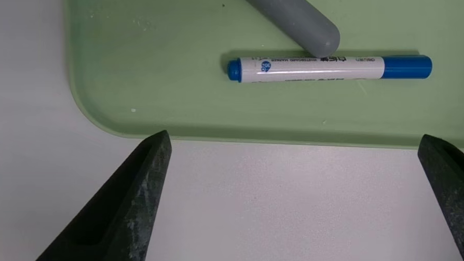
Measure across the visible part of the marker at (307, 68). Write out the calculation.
Actual size ≈ 14.7 cm
Endpoints: (225, 70), (432, 67)
Size in pixels = √((432 - 225)² + (70 - 67)²) = 207 px
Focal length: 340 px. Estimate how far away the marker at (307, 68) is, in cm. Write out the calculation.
Depth = focal length · actual size / size in pixels = 340 · 14.7 / 207 = 24.1 cm
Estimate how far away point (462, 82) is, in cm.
26.5
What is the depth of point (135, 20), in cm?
20.2
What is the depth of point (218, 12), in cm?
21.1
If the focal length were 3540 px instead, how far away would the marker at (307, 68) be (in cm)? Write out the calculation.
Depth = focal length · actual size / size in pixels = 3540 · 14.7 / 207 = 251.4 cm
